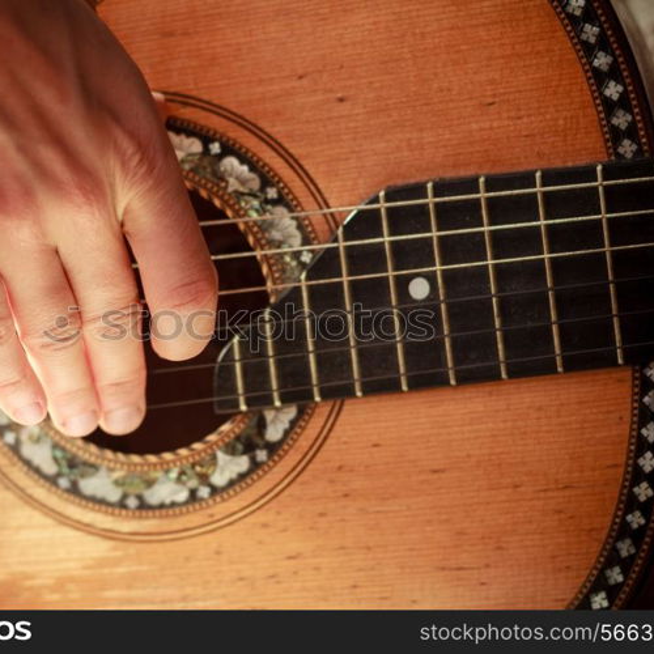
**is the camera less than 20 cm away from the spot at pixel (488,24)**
No

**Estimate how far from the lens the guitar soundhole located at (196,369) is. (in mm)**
Roughly 262 mm

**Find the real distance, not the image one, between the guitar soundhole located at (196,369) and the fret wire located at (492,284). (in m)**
Roughly 0.09 m

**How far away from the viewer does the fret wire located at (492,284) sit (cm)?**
Roughly 24 cm

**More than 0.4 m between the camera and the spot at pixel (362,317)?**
No

